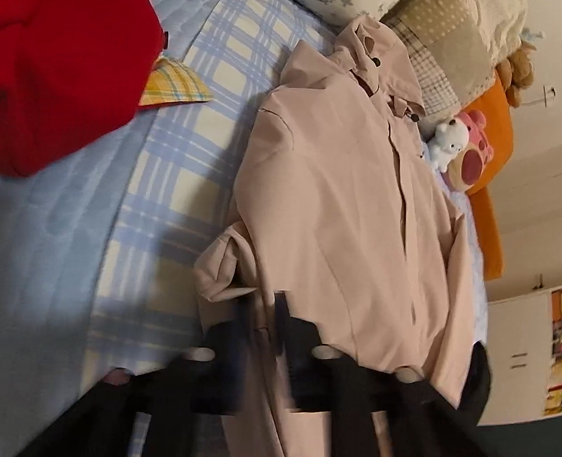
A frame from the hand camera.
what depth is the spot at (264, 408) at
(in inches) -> 3.9
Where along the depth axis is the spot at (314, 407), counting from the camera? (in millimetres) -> 68
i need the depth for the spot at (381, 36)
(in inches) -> 16.0
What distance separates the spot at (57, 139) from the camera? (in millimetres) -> 83
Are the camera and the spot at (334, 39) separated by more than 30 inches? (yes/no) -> No
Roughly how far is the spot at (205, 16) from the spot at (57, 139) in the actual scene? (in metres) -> 0.208
